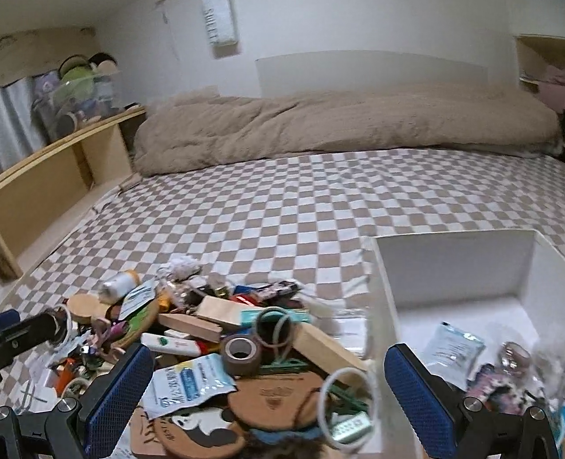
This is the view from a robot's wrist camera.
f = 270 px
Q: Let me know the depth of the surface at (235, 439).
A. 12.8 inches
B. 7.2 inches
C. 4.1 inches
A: B.
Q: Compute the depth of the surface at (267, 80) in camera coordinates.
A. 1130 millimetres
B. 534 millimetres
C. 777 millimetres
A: A.
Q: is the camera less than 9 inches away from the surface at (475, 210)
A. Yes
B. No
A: B.
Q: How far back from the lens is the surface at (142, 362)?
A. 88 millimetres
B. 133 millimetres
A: A.
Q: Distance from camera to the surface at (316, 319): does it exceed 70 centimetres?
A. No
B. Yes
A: A.
